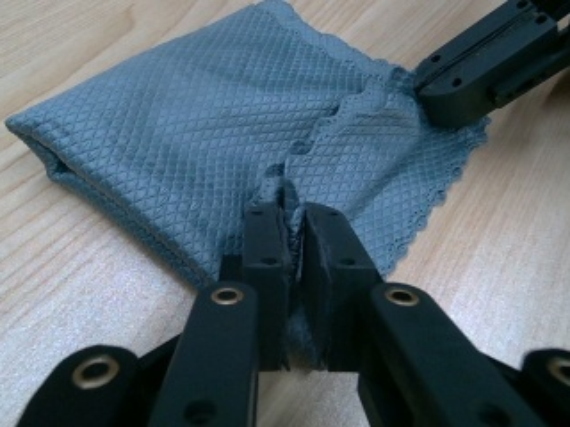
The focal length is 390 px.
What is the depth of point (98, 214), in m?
0.12
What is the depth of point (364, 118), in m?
0.12
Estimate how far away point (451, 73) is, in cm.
13.0
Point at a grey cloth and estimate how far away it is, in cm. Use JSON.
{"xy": [248, 116], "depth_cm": 11.9}
